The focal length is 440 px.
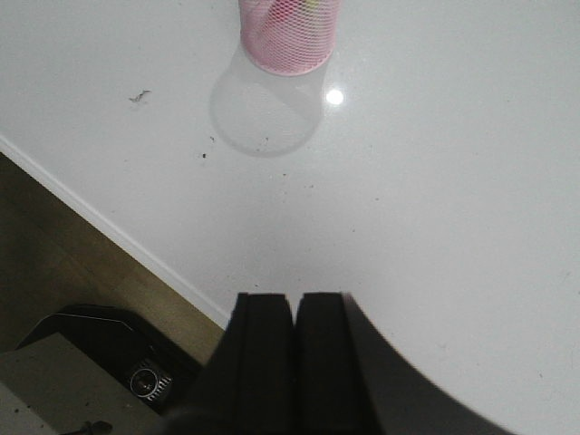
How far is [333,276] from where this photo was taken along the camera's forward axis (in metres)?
0.320

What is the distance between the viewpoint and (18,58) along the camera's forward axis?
0.376 m

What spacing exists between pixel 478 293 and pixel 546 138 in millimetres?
143

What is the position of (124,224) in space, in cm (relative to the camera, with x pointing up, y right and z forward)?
(-1.2, -12.6, 33.1)

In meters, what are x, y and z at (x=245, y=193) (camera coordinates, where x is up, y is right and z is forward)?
(0.011, -0.037, 0.340)

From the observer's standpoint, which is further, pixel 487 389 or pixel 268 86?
pixel 268 86

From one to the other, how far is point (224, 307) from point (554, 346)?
22.9cm

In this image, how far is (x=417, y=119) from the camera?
36.3 cm

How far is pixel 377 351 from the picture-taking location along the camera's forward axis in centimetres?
8.9

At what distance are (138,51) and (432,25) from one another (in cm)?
25.6

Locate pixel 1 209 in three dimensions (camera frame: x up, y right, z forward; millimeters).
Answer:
(-4, -743, 1139)

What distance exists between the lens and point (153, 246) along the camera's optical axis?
326 mm

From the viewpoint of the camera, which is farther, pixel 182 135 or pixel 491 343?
pixel 182 135

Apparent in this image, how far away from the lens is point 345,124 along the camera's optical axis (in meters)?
0.361

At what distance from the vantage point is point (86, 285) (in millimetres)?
1079

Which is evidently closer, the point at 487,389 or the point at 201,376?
the point at 201,376

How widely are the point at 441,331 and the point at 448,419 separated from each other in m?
0.257

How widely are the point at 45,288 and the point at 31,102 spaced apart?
2.809 feet

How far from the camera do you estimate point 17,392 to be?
754 millimetres

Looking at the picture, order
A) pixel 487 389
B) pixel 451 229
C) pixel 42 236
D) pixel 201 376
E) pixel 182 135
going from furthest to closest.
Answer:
pixel 42 236 > pixel 182 135 > pixel 451 229 > pixel 487 389 > pixel 201 376

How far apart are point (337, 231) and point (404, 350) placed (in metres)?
0.094

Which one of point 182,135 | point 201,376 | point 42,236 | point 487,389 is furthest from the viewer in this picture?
point 42,236

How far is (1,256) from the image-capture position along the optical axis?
109.9cm
